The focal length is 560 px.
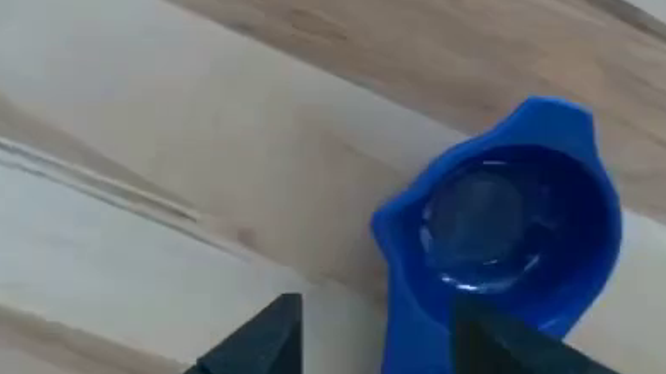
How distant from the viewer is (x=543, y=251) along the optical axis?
0.463 ft

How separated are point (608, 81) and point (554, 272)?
0.051 metres

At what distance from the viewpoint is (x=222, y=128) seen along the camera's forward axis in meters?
0.138

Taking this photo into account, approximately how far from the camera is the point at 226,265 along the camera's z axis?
148 mm

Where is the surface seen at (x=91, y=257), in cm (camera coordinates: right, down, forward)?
(-6.3, 1.8, 14.4)

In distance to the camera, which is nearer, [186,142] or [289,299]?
[289,299]

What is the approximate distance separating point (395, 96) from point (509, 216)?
0.142 feet

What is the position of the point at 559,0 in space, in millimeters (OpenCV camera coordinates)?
(55, -45, 137)

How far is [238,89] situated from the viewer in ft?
0.446

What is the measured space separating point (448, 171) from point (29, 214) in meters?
0.104

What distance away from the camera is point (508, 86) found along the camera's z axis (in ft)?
0.463

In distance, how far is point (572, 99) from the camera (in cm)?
14.3

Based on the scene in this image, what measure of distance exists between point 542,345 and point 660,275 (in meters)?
0.104

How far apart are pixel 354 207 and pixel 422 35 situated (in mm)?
46

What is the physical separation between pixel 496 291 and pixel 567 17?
70 millimetres

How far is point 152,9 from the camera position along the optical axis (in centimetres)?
13.0

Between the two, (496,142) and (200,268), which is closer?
(496,142)

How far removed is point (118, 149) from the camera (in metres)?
0.137

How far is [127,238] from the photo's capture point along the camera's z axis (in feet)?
0.471

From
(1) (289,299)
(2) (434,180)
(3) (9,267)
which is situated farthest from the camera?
(3) (9,267)

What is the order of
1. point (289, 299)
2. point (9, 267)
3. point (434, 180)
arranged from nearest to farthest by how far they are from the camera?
point (289, 299) → point (434, 180) → point (9, 267)

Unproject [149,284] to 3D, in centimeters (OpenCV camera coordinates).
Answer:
(-4.9, 2.6, 14.8)
